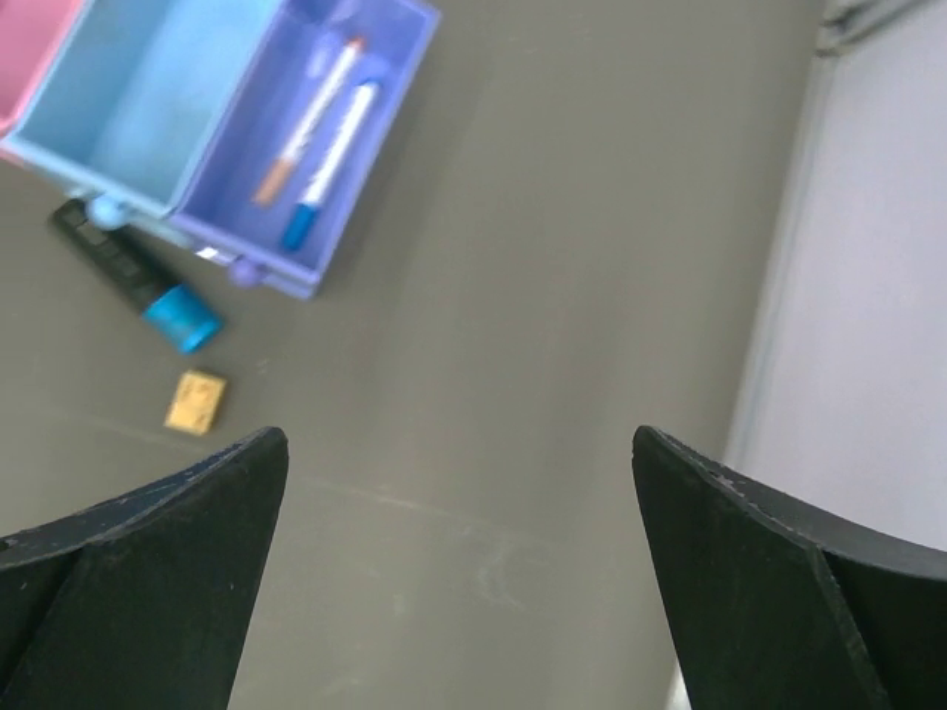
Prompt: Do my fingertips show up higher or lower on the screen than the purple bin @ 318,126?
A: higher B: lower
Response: B

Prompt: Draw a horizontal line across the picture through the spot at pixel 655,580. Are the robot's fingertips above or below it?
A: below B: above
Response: B

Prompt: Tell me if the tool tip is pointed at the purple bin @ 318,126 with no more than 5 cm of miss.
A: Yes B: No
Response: B

